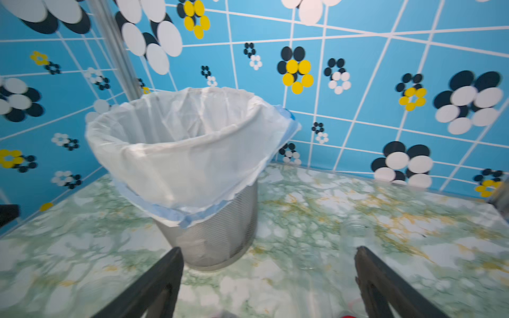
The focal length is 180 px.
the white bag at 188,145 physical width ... 221 mm
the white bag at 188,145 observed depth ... 186 mm
